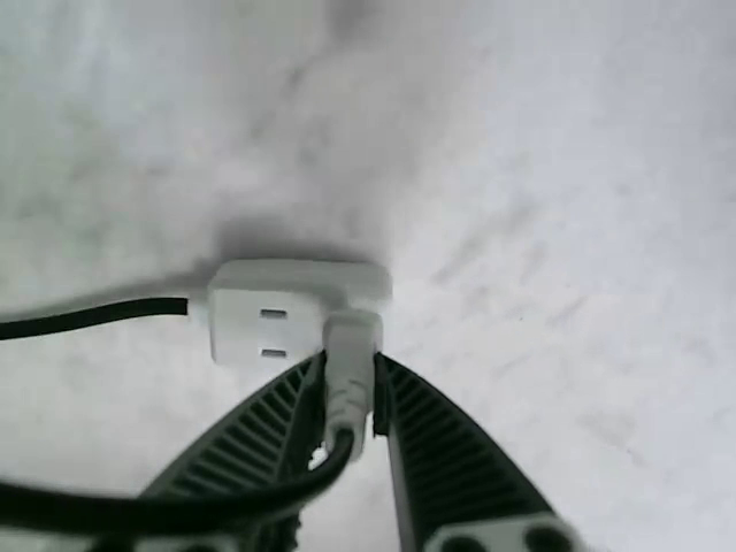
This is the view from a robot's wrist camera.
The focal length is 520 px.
Which of the two, the outlet socket at (275, 300) or the point at (184, 292), is further from the camera?
The point at (184, 292)

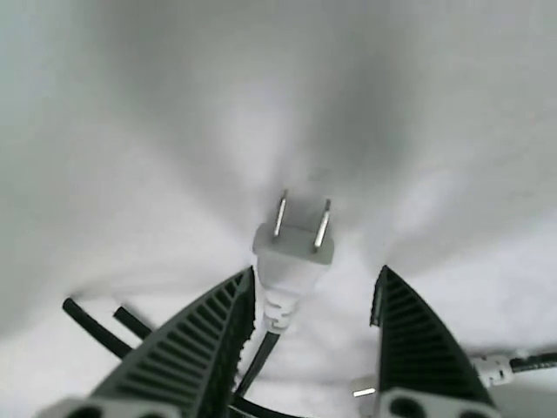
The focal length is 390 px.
Which of the two, the two-prong plug at (295, 248) or the point at (197, 296), is further from the camera?
The point at (197, 296)

